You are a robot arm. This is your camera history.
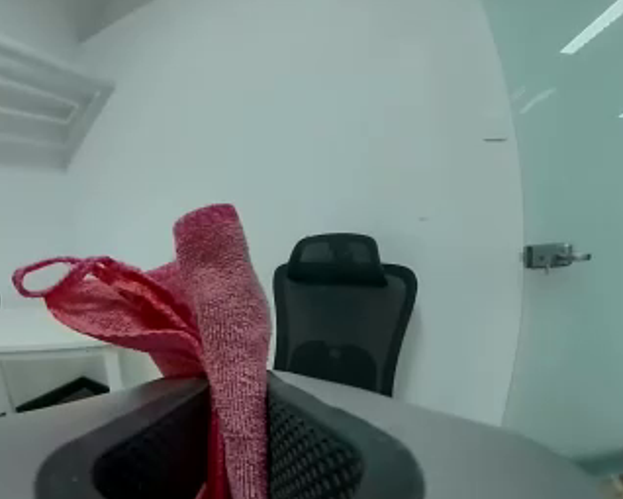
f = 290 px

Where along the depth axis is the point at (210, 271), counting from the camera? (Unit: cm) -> 9.6 centimeters or so.
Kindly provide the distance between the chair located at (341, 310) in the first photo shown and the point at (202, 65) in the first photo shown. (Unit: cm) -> Somewhere around 129.8 centimeters.
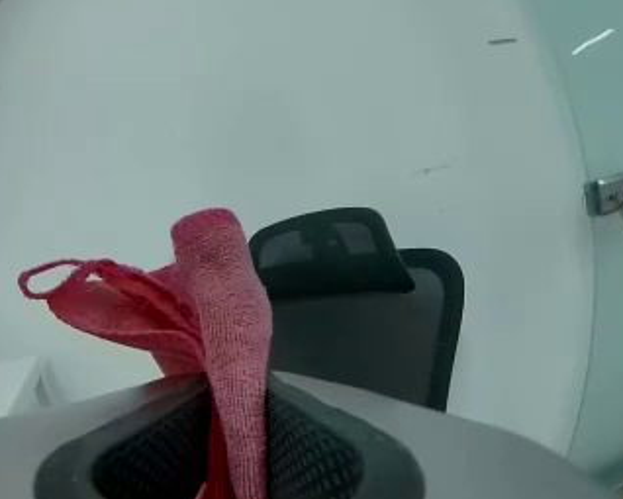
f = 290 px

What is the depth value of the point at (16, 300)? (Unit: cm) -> Depth: 92.0 centimeters.
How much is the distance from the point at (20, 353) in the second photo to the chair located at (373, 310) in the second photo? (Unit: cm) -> Around 159.1 centimeters, point to point.
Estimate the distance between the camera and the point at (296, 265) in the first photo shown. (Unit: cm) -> Around 110.6 centimeters.
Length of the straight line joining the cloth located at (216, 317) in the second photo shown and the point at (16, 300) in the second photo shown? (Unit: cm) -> roughly 153.6 centimeters
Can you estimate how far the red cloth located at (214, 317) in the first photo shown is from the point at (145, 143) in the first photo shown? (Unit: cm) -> I'd say 161.4 centimeters.
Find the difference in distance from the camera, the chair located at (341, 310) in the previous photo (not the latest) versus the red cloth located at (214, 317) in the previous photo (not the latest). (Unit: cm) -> The chair located at (341, 310) in the previous photo (not the latest) sits 98.8 centimeters further back.
